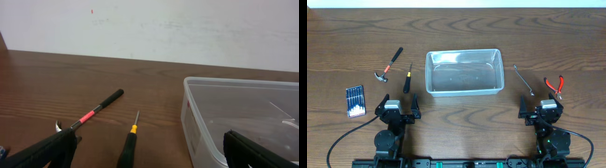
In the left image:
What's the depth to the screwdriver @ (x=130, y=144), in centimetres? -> 26.9 cm
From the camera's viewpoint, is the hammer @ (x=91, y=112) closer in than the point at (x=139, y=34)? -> yes
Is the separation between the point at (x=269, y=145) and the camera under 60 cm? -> yes
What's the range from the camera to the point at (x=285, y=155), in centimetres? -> 28.4 cm
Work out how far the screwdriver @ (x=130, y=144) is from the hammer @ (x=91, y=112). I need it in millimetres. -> 117 mm
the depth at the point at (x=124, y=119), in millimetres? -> 332 mm
